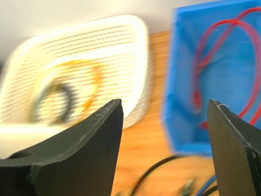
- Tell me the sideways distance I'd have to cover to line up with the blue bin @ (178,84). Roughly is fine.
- Right by 2cm
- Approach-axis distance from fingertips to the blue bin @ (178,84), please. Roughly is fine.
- 17cm
